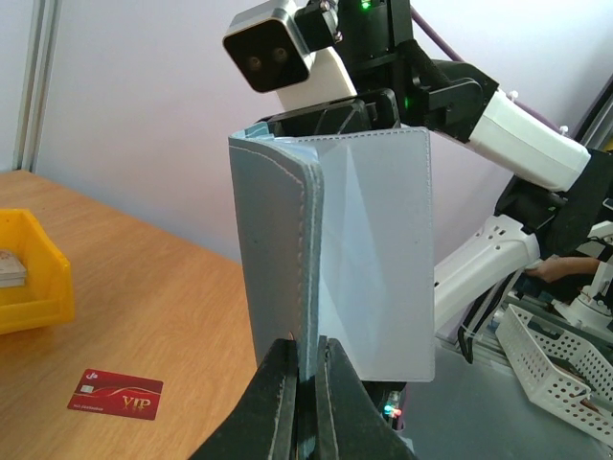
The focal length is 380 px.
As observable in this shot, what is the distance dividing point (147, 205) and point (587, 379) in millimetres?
1027

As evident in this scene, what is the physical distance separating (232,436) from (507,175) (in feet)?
2.459

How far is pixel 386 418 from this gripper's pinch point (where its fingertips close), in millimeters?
485

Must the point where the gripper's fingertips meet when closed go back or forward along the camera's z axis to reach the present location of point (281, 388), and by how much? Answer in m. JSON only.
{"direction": "back", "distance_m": 0.028}

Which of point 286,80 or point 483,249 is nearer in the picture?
point 286,80

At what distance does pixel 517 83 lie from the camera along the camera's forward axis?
0.650 m

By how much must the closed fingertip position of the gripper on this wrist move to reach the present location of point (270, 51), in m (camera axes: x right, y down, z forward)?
(-0.019, -0.134, 0.117)

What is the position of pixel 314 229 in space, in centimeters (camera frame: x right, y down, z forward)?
(0.3, 0.1, 8.5)

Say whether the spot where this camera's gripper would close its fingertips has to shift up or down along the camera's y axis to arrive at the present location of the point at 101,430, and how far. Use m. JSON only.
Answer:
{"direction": "down", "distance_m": 0.164}

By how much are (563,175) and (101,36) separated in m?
0.796

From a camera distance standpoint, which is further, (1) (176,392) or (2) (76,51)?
(2) (76,51)

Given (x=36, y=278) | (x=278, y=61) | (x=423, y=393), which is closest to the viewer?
(x=278, y=61)

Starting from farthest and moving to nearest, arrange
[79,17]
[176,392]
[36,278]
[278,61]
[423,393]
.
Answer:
[79,17], [423,393], [36,278], [176,392], [278,61]

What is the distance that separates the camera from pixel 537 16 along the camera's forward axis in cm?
61.7

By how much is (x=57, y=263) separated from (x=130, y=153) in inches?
15.02

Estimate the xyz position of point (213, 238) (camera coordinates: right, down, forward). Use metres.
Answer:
(-0.190, 0.023, 0.789)

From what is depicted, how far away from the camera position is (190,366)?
47.6cm

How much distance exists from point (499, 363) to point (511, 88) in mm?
554

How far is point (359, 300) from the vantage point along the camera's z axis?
0.581 ft

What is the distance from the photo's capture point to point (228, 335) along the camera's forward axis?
0.557 m

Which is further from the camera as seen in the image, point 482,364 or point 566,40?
point 482,364

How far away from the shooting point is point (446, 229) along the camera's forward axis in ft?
2.398

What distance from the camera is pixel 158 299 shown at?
57.0cm

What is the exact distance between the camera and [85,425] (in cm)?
36.0

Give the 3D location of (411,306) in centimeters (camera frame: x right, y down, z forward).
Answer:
(5.4, 4.0, 18.8)

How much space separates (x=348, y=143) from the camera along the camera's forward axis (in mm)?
168

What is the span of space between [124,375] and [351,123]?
39.1 centimetres
